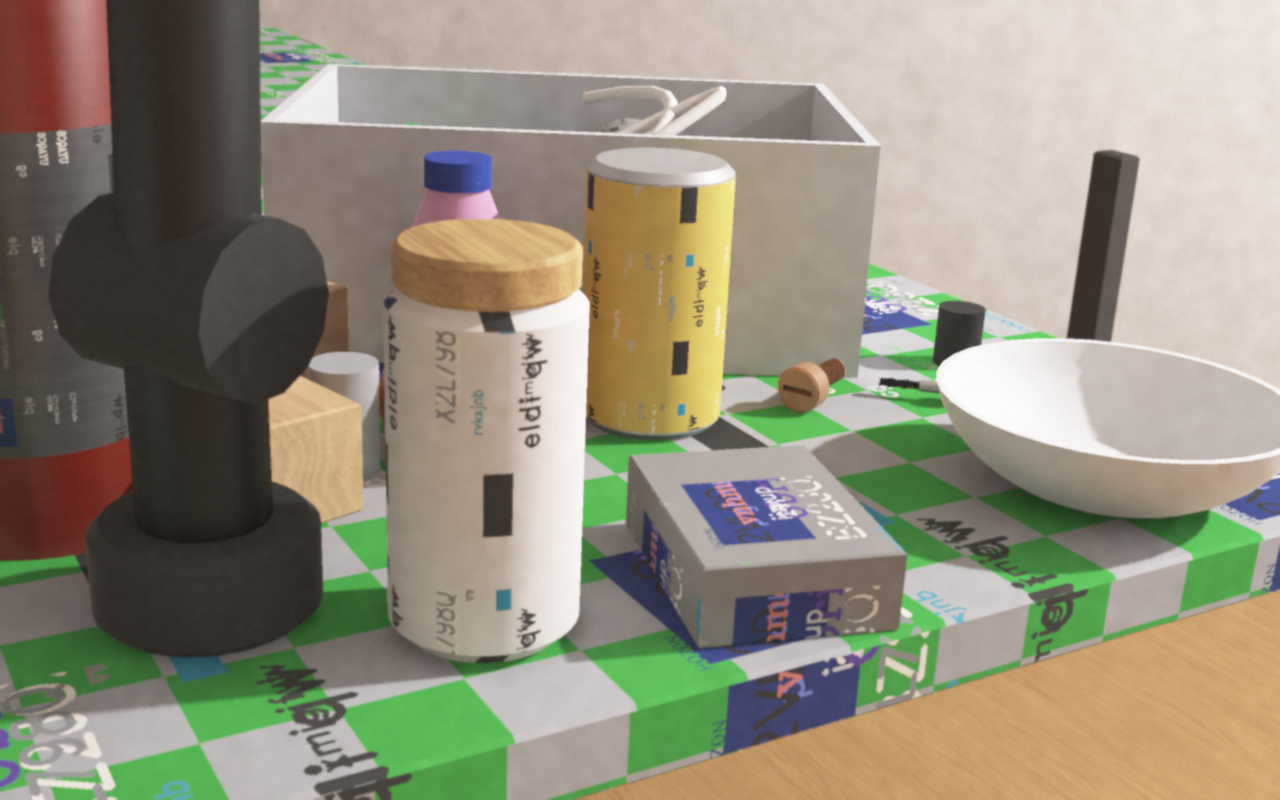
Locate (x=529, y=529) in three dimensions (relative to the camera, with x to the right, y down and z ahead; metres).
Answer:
(-0.035, 0.041, 0.480)

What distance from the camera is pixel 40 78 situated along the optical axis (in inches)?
19.70

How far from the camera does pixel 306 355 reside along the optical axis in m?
0.494

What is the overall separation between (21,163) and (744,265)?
36.4 cm

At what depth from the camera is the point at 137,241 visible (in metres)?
0.462

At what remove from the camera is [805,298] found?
2.524 ft

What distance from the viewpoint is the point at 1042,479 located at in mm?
607

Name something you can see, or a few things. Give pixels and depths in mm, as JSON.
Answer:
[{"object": "bolt", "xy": [808, 384], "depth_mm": 723}, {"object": "bowl", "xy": [1116, 420], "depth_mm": 707}]

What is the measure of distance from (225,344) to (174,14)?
0.097m

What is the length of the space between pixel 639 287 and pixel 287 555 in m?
0.225

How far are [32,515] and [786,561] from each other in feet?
0.885

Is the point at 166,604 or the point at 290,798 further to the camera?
the point at 166,604

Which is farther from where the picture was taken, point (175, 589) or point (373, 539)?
point (373, 539)

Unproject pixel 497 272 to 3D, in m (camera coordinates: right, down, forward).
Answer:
(-0.042, -0.038, 0.450)

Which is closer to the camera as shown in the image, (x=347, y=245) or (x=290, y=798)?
(x=290, y=798)

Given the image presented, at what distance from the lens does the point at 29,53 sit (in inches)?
19.54

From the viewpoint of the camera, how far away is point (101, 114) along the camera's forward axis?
1.708 ft

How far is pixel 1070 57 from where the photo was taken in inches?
110.14
